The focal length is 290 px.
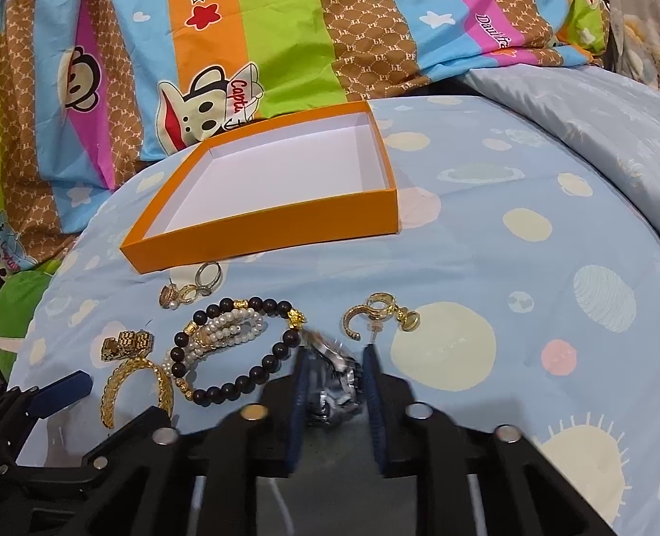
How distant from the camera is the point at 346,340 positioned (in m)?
0.13

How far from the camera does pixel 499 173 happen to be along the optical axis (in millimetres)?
203

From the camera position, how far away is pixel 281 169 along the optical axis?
0.27 metres

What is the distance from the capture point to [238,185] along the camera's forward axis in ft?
0.89

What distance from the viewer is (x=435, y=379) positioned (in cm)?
11.2

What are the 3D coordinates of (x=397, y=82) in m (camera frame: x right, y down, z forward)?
(0.109, -0.311, 0.414)

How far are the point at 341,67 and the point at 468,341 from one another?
469mm

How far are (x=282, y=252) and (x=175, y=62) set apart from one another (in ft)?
1.60

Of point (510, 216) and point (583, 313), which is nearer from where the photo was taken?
point (583, 313)

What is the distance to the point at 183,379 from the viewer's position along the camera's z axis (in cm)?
12.9

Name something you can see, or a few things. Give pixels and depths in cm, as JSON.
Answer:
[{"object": "bed", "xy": [501, 248], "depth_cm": 15.0}, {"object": "orange box", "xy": [259, 218], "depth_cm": 17.3}]

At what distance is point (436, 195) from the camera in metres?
0.20

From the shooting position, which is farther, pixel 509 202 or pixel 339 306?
pixel 509 202

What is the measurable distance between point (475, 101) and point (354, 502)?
0.46 meters

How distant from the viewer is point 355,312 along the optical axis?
0.14 m

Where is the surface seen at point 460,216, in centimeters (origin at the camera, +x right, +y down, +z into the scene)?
(8.4, -3.4, 17.6)

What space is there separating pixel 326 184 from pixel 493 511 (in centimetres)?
23.2

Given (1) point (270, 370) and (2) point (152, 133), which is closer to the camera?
(1) point (270, 370)
